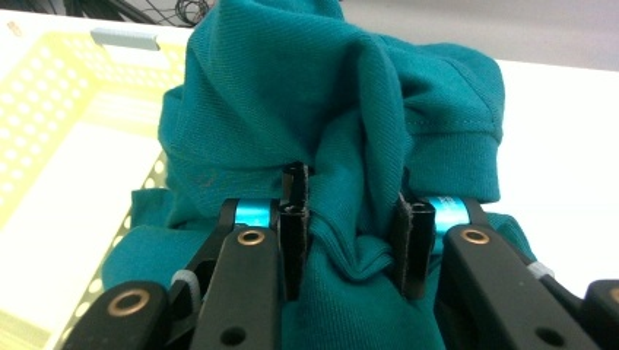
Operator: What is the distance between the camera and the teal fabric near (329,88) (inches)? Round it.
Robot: That's 4 in.
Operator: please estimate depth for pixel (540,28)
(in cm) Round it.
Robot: That's 114 cm.
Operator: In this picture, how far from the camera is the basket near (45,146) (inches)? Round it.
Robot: 13 in or so.
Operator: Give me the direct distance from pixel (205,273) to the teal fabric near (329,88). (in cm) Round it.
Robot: The distance is about 6 cm.
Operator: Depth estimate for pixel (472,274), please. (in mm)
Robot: It's roughly 58 mm from the lens.
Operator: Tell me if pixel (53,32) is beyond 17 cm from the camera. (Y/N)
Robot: Y.
